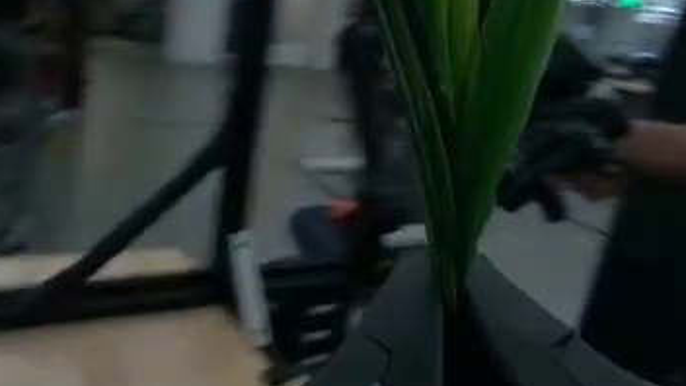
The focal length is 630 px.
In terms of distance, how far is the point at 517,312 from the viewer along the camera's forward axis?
0.080 m

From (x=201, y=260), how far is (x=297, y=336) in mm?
184

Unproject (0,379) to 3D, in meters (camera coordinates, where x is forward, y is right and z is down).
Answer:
(0.680, -0.349, 0.191)

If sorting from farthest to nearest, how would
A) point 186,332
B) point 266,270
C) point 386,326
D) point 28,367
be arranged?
1. point 266,270
2. point 186,332
3. point 28,367
4. point 386,326

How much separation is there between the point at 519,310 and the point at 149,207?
2.511ft

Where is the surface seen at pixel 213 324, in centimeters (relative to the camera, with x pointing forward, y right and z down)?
(84.7, -16.7, 17.2)

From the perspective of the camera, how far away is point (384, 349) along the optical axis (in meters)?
0.071

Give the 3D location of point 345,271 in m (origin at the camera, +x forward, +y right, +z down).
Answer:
(1.030, 0.007, 0.127)

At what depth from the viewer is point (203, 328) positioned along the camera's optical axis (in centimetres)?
83.8

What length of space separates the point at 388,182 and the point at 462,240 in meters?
0.894

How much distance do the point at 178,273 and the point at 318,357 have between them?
0.843 ft

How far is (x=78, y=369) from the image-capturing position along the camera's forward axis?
28.10 inches

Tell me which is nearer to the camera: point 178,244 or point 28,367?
point 28,367

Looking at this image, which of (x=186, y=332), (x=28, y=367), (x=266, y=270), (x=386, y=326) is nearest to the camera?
(x=386, y=326)

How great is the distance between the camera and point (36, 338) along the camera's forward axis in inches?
29.71

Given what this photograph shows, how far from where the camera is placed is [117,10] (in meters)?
5.229

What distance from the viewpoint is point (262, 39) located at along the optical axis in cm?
77.1

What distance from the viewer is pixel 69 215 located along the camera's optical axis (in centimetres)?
315.8

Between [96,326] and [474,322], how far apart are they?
79.4 cm

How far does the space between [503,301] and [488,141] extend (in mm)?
24

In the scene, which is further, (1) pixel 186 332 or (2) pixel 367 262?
(2) pixel 367 262

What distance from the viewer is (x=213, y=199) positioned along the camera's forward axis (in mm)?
900

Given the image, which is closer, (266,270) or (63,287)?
(63,287)
